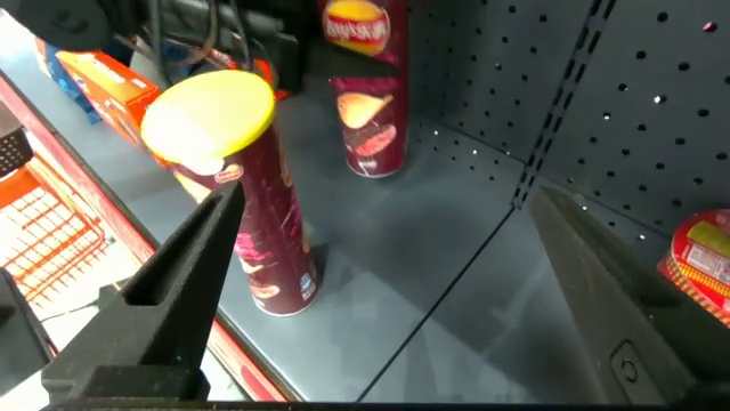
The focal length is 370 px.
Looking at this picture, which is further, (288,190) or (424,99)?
(424,99)

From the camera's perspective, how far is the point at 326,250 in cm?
39.7

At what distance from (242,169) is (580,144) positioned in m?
0.30

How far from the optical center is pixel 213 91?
21.3 cm

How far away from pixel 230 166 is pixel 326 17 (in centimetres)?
13.7

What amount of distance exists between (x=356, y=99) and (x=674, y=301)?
280 millimetres

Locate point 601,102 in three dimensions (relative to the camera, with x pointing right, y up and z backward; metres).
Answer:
(0.195, 0.084, -0.303)

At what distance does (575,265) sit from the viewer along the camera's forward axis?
9.5cm

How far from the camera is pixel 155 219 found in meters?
0.44

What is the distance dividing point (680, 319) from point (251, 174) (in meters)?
0.19

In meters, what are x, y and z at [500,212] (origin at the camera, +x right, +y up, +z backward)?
(0.155, -0.009, -0.421)

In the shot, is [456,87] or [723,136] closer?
[723,136]

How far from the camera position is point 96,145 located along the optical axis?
53.4 cm

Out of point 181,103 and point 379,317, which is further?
point 379,317

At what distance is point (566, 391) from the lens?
304 millimetres

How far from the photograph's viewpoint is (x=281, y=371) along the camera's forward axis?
321 mm

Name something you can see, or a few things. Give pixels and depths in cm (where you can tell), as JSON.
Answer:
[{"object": "held can", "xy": [367, 93], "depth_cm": 31.5}, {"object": "orange cart basket", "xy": [47, 247]}]

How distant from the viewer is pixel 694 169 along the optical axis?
290mm
